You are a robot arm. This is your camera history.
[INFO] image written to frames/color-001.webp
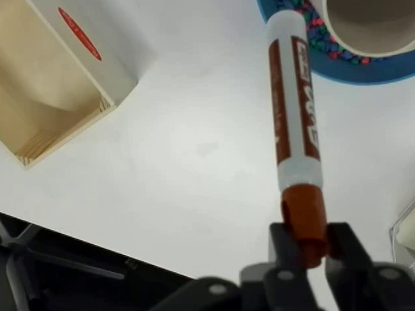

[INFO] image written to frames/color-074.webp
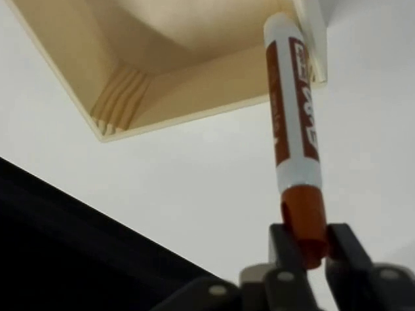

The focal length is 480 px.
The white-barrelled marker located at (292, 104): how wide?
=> About 1.6 centimetres
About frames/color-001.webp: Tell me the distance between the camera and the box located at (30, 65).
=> About 48.9 centimetres
